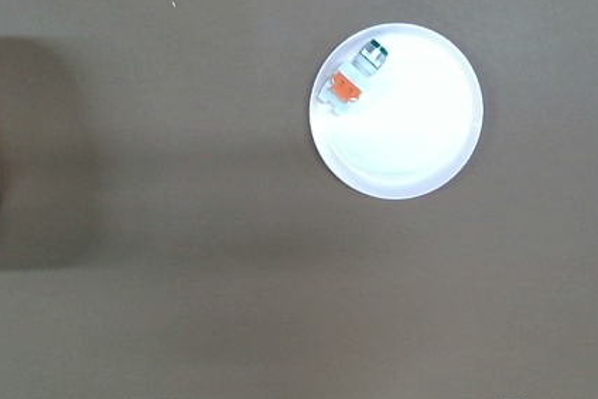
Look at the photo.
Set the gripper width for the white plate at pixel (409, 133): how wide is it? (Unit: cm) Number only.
18.5
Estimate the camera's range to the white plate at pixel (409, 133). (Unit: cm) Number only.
60.2
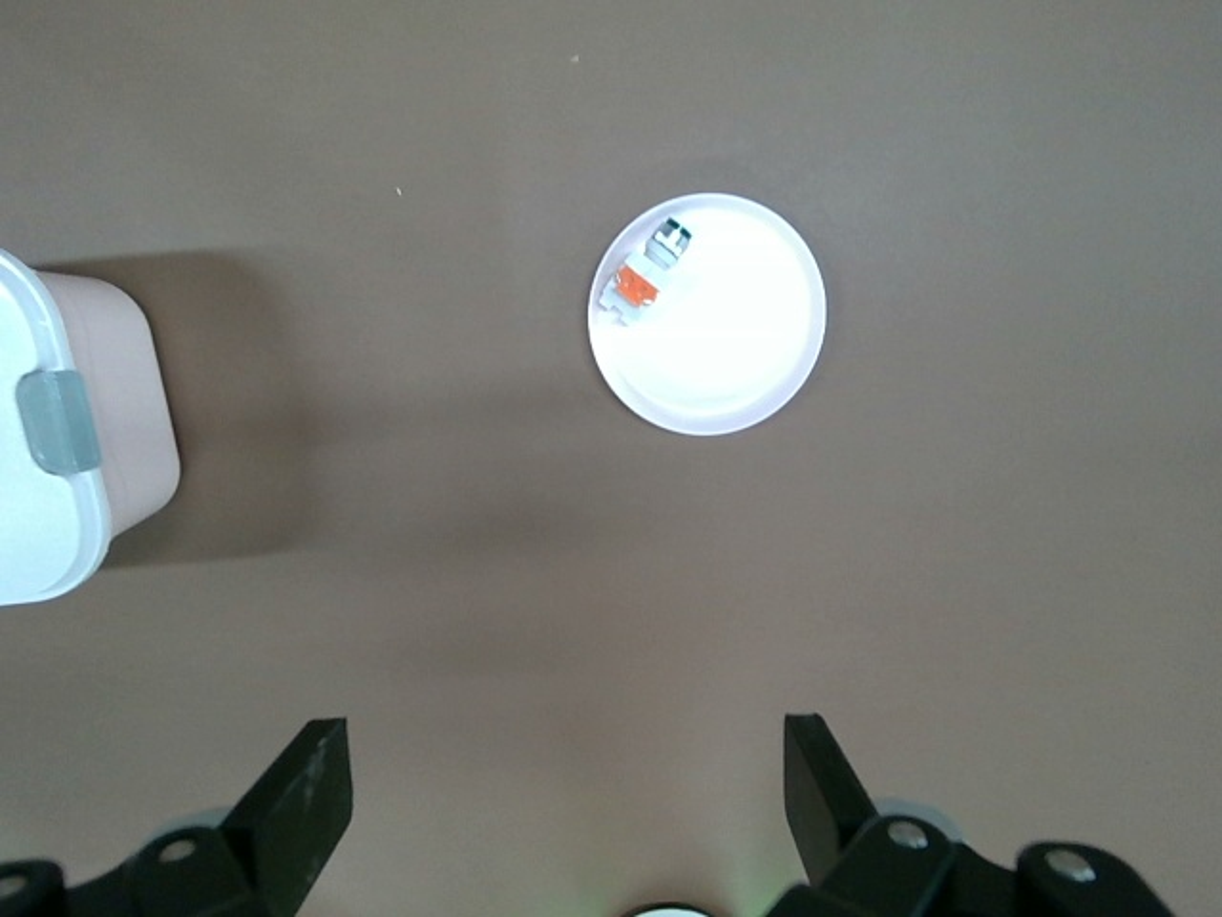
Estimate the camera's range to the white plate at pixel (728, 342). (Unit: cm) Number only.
59.3
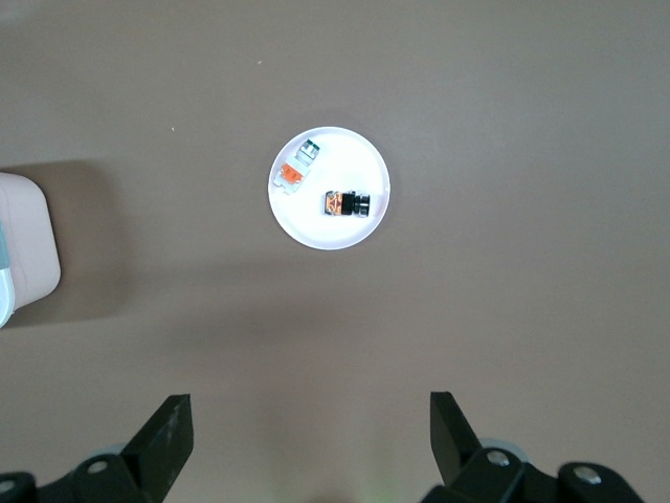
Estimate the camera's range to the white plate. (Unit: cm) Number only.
62.5
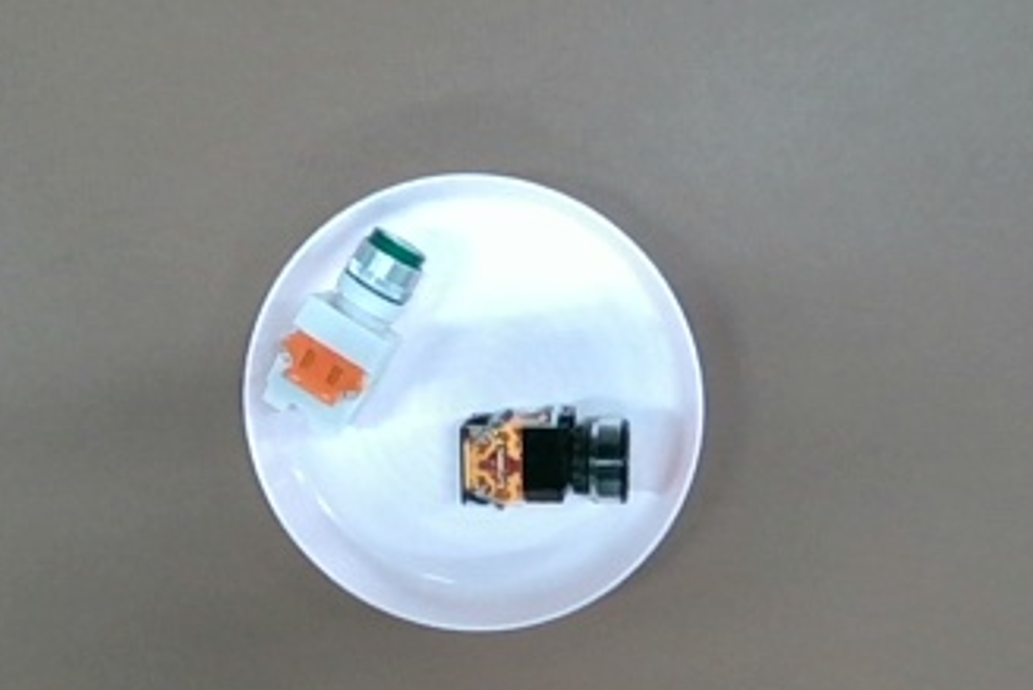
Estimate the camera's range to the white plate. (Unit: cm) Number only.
49.7
